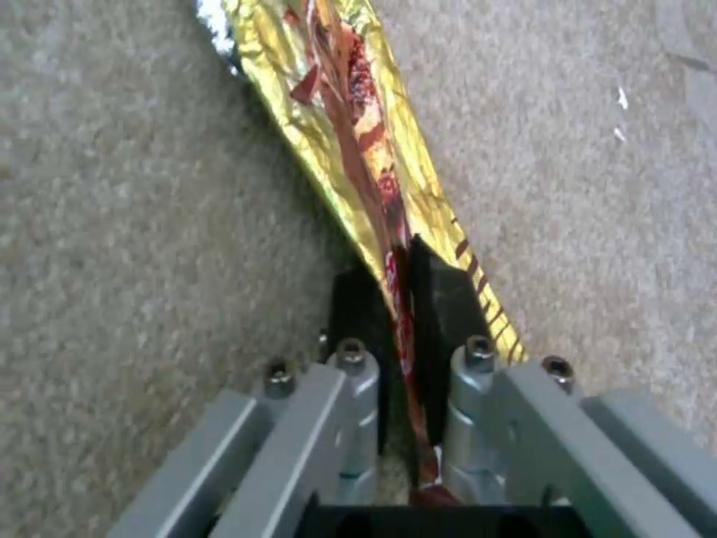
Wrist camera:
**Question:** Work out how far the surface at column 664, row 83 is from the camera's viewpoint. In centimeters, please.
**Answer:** 23.4 centimeters

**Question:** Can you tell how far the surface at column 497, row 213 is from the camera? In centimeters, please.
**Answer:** 14.7 centimeters

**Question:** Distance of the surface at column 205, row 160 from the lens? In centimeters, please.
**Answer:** 10.2 centimeters

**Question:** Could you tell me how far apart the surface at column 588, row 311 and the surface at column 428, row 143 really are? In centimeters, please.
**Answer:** 9.2 centimeters

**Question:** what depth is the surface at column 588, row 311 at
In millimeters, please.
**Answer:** 158 millimeters

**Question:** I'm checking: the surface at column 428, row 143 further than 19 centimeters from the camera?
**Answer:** No

